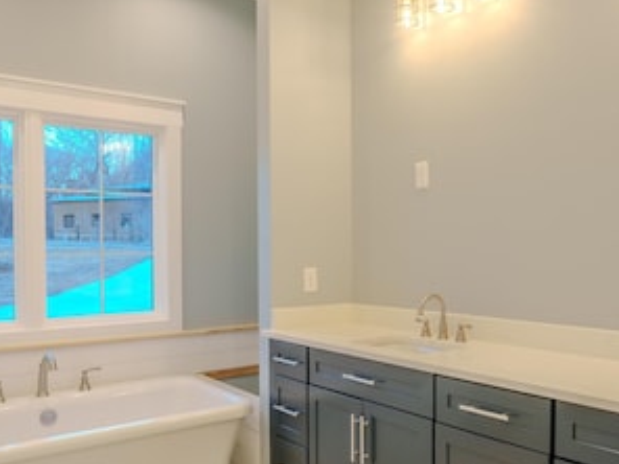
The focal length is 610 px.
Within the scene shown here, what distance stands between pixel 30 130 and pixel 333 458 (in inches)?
90.5

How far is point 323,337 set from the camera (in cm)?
263

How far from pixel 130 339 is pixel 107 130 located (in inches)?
47.4

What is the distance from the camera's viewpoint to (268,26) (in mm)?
2985

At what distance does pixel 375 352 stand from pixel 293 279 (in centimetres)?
84

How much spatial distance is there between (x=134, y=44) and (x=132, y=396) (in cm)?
197

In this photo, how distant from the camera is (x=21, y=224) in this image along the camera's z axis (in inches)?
131

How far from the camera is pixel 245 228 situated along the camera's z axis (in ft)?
13.1

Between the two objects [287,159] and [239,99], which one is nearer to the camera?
[287,159]

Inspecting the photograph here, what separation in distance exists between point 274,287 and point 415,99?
3.67ft

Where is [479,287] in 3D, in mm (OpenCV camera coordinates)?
(730, 239, 2566)

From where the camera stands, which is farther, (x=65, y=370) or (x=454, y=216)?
(x=65, y=370)

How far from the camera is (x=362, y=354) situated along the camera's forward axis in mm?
2356

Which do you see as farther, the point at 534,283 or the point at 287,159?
the point at 287,159

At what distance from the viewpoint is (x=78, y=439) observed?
244 centimetres

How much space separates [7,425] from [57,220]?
112 cm

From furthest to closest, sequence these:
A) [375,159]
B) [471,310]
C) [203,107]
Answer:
[203,107]
[375,159]
[471,310]

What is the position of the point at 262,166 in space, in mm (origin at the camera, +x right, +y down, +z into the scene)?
(-221, -315, 3011)

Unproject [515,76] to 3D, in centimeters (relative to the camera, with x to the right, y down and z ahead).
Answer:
(83, -62, 245)

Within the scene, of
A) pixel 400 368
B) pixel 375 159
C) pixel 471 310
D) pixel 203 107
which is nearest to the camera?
pixel 400 368

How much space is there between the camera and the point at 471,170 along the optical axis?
2.62 m

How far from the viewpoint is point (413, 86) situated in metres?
2.89

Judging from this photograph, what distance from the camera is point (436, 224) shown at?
109 inches
